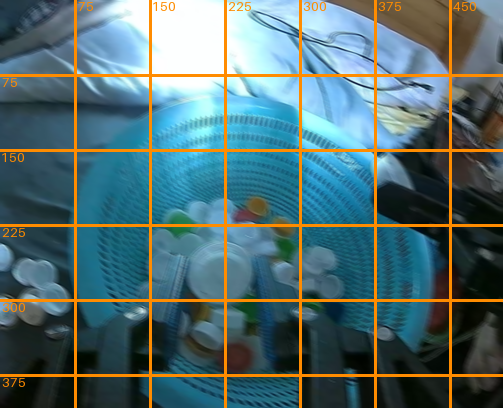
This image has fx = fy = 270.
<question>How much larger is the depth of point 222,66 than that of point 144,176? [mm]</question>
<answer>179</answer>
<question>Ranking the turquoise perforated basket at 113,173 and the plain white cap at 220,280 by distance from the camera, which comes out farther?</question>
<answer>turquoise perforated basket</answer>
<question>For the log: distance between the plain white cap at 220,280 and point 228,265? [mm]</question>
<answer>8</answer>
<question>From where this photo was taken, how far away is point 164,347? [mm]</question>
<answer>67</answer>
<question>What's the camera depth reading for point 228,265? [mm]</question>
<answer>121</answer>
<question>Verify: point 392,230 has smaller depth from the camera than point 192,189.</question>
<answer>yes</answer>
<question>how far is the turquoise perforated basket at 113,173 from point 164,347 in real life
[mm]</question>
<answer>193</answer>
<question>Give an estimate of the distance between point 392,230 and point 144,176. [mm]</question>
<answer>296</answer>
